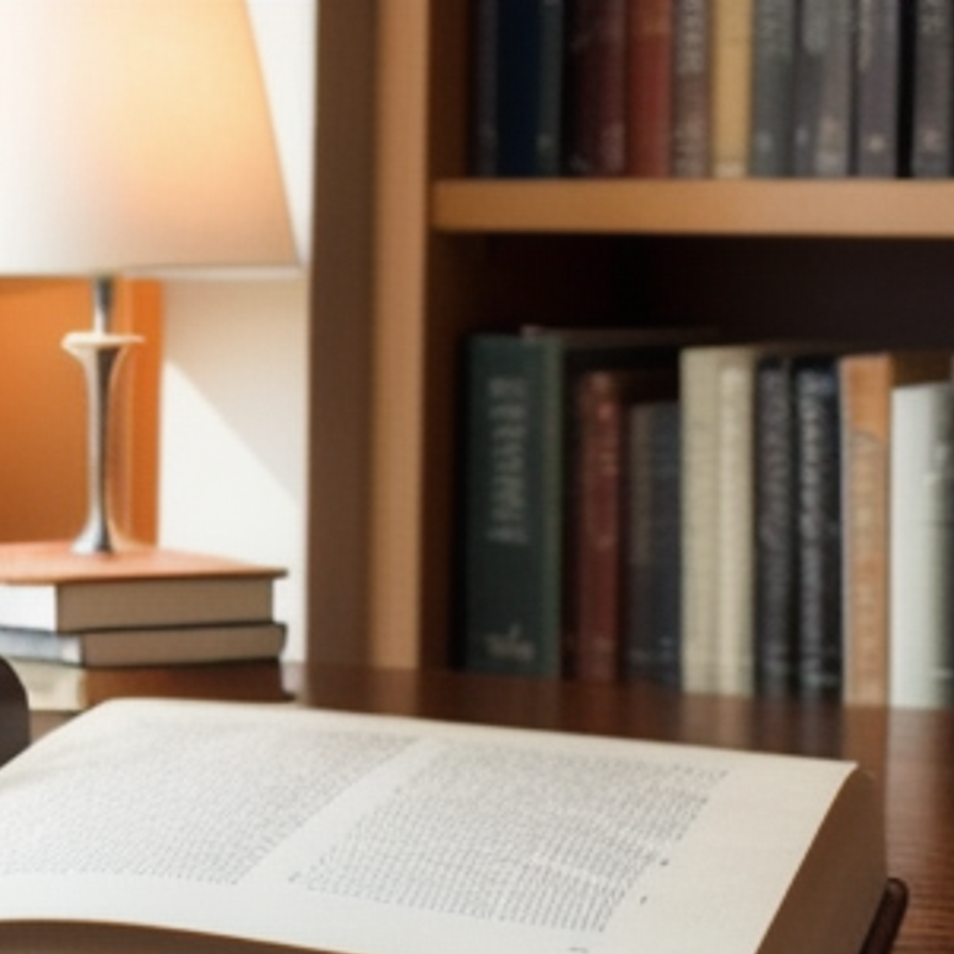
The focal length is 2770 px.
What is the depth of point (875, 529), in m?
1.844
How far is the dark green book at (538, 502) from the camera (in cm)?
195.4
